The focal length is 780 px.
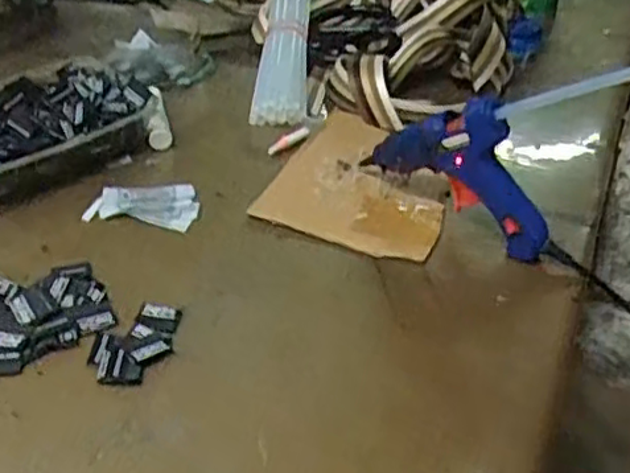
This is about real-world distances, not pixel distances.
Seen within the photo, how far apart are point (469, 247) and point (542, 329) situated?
90mm

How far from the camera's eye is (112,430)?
15.48 inches

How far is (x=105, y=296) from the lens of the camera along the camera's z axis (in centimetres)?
46.7

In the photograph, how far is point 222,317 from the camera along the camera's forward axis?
1.540 ft

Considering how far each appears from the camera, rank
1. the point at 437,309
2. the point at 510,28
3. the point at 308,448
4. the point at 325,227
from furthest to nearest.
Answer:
the point at 510,28 → the point at 325,227 → the point at 437,309 → the point at 308,448

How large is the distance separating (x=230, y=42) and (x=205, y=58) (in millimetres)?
39

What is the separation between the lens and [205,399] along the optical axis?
0.417 meters

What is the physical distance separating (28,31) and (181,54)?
0.175 m

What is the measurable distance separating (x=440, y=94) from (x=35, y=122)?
1.218ft

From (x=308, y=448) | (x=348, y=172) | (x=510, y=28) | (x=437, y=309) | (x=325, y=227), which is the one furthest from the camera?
(x=510, y=28)

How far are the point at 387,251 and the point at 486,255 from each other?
0.070 m

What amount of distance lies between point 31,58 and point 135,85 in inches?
8.94

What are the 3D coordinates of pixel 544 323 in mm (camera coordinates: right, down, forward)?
(138, 52, 474)

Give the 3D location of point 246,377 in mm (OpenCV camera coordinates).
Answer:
(-39, 79, 436)

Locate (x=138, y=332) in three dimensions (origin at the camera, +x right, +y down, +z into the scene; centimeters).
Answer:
(-10.3, 5.6, 44.9)

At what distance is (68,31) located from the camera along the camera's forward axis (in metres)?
0.812

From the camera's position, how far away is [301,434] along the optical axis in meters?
0.406

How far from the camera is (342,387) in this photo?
43.6cm

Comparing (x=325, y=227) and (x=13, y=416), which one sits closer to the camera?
(x=13, y=416)

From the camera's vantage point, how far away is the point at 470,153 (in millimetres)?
507

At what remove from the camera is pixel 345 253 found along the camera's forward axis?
0.522 metres

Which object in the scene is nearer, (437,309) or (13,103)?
(437,309)

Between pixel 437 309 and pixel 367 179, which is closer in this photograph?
pixel 437 309
